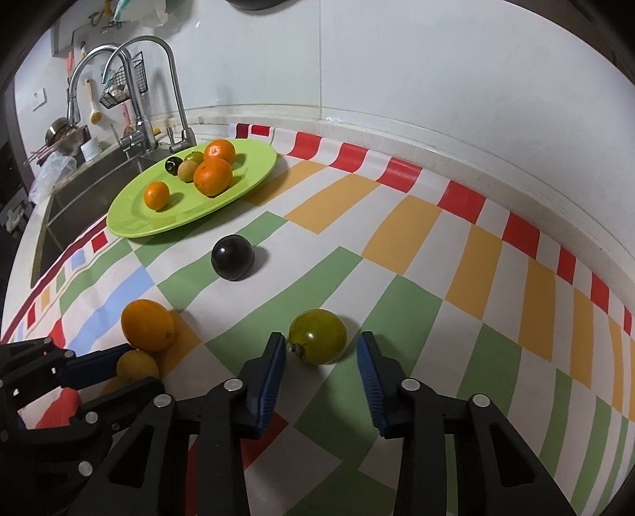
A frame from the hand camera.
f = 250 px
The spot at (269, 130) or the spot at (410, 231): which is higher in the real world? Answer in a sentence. It's the spot at (269, 130).
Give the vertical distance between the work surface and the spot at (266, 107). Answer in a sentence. Its height is 2.1 inches.
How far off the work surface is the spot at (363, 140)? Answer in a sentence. Its height is 1.2 inches.
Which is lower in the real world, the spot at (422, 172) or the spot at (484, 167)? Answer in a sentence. It's the spot at (422, 172).
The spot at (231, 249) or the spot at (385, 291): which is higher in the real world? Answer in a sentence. The spot at (231, 249) is higher.
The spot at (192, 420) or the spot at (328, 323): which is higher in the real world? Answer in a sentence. It's the spot at (192, 420).
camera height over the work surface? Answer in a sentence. It's 4.9 inches up.
